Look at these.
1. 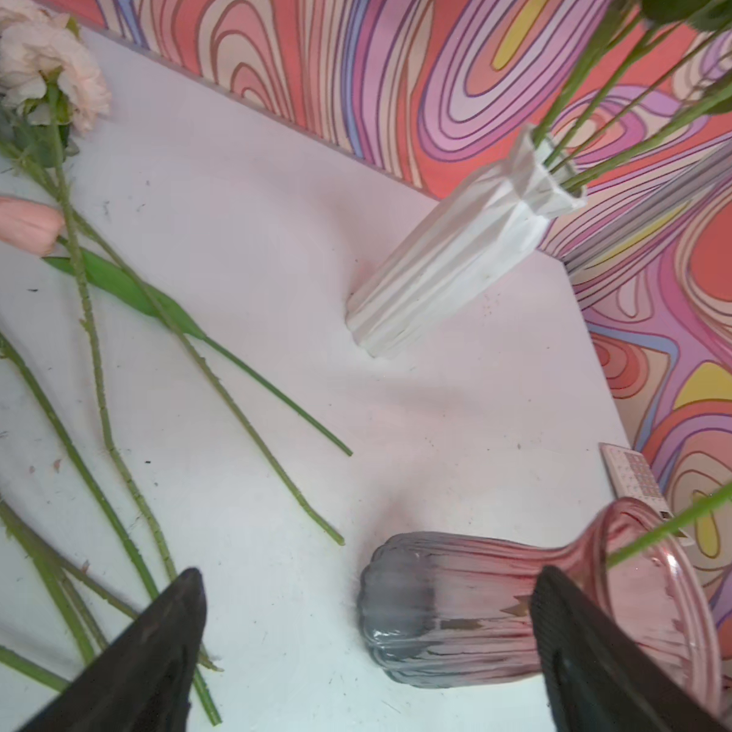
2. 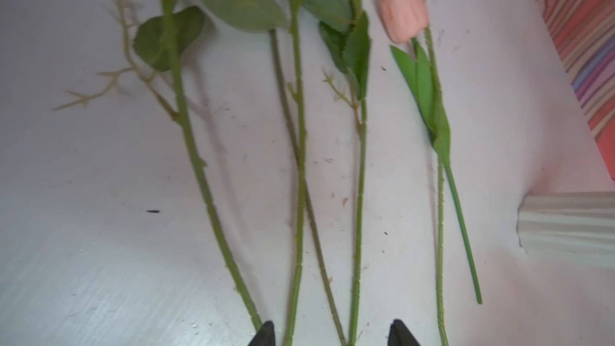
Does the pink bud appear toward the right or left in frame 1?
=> Left.
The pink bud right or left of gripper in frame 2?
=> Right.
